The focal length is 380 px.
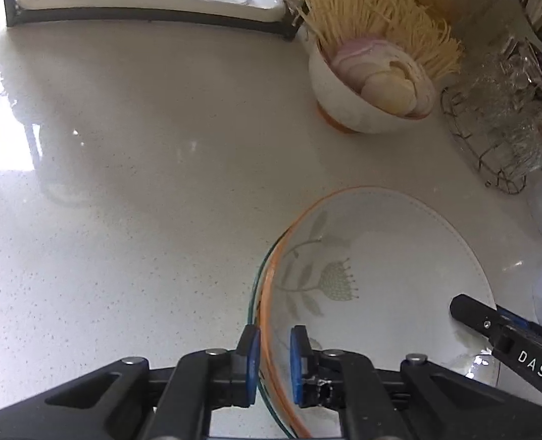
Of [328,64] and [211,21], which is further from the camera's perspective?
[211,21]

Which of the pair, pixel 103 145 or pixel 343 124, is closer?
pixel 103 145

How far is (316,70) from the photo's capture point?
0.928 ft

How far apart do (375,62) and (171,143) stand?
156 millimetres

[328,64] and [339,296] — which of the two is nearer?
[339,296]

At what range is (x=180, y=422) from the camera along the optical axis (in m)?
0.06

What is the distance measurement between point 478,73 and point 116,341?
0.43 metres

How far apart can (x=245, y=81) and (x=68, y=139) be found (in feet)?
0.52

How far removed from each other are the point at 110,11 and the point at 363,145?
0.881 feet

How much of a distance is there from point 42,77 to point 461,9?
0.49m

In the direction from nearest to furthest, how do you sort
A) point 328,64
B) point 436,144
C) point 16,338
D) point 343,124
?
point 16,338 < point 328,64 < point 343,124 < point 436,144

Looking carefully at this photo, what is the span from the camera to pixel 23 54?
0.819ft

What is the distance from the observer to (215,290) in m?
0.23

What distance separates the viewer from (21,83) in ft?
0.78

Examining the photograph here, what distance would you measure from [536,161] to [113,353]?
43.8 centimetres

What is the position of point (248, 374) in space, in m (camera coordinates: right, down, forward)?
(-0.006, 0.042, 0.097)

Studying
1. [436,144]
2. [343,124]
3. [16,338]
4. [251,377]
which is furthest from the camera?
[436,144]

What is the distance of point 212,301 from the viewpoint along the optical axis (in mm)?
226

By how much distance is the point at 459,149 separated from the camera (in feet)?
1.32

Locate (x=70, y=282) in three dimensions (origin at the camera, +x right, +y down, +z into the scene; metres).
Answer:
(-0.118, 0.035, 0.199)

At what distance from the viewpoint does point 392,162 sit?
1.118 ft

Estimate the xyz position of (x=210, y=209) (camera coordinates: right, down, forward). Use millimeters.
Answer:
(-40, -8, 253)

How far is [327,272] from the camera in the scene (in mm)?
234
